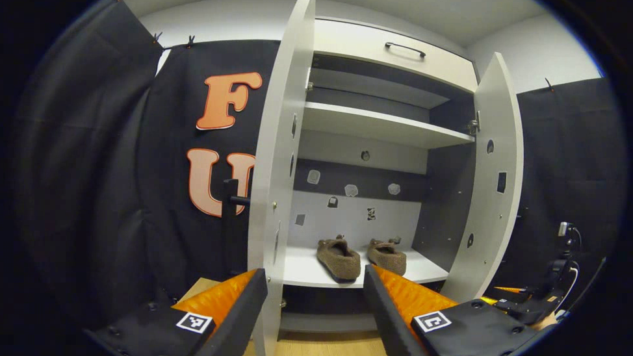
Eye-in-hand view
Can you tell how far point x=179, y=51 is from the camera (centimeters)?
84.7 centimeters
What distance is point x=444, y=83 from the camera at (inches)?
17.8 inches
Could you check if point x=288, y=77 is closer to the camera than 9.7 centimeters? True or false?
false
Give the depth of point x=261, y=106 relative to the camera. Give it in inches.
34.8 inches
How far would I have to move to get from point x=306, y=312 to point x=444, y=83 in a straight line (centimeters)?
89.4 centimeters
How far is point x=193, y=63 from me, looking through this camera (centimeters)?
85.7 centimeters
